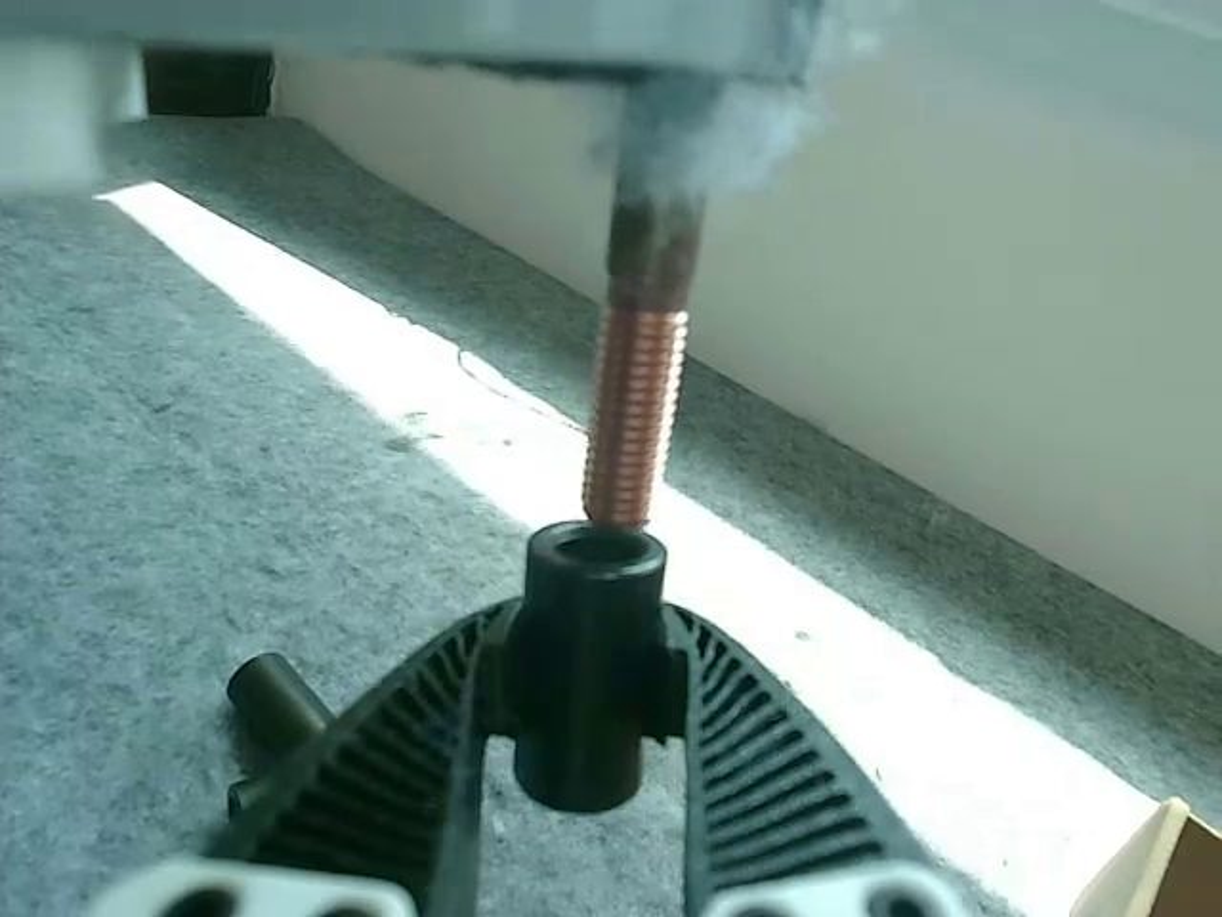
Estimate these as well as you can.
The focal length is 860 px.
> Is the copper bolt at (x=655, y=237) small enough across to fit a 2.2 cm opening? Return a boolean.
true
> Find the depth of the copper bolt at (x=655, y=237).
0.09 m
